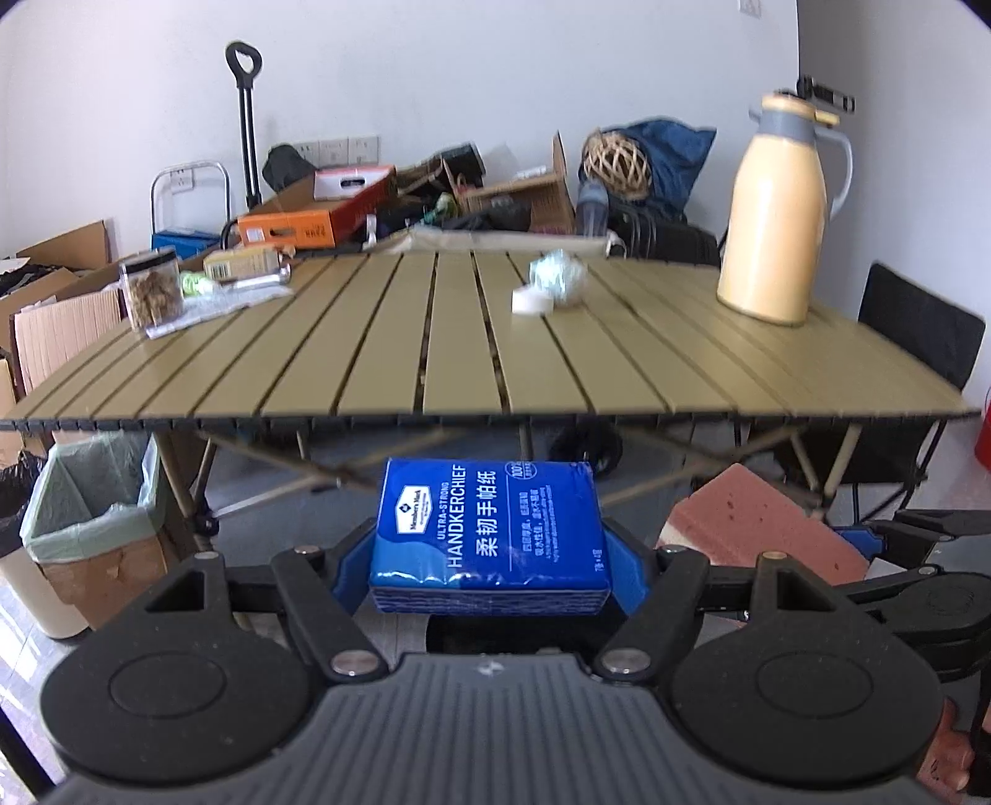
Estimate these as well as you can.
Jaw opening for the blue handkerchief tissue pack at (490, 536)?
6 centimetres
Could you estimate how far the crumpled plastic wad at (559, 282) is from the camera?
48 centimetres
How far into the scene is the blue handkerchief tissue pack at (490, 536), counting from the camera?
12 centimetres
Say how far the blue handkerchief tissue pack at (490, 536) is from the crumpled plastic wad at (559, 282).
40 centimetres
